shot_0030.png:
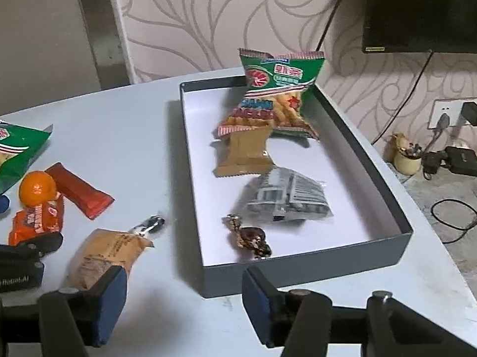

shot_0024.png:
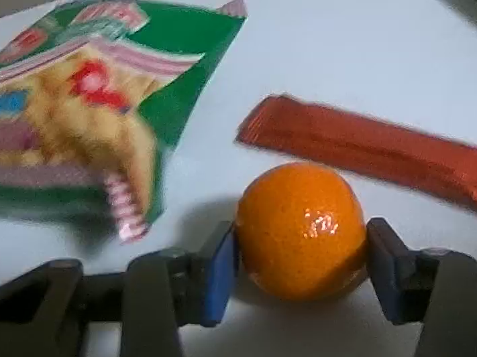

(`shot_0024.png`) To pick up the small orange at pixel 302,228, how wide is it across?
3.5 cm

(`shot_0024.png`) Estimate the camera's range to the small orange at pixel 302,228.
12.7 cm

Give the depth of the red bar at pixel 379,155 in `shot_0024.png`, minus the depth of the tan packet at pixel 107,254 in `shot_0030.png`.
-9.1 cm

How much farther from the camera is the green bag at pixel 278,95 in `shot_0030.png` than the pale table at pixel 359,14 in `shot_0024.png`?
8.5 cm

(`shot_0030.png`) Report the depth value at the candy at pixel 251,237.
30.0 cm

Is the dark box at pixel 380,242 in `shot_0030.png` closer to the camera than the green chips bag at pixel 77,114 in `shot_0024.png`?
No

